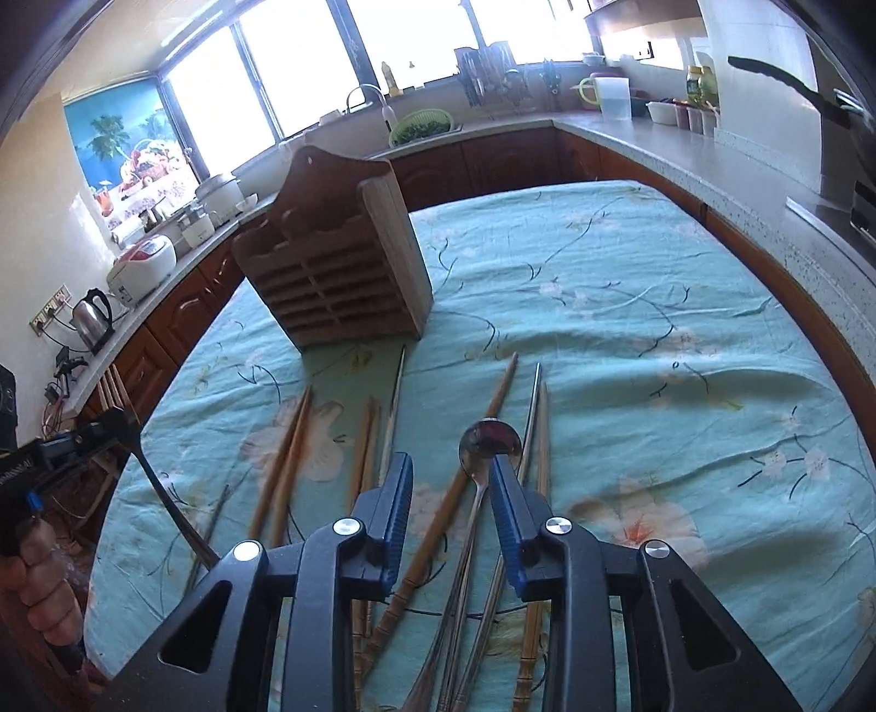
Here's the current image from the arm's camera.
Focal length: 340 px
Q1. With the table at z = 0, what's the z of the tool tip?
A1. 0.060 meters

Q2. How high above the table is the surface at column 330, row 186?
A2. 0.137 meters

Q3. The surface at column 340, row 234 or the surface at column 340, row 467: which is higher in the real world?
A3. the surface at column 340, row 234

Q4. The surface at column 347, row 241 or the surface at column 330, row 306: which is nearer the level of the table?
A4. the surface at column 330, row 306

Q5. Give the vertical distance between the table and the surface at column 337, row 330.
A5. 0.019 meters

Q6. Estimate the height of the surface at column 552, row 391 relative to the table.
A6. 0.000 meters

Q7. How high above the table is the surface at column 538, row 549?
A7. 0.087 meters

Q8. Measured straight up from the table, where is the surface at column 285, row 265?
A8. 0.097 meters

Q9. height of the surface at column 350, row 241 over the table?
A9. 0.099 meters

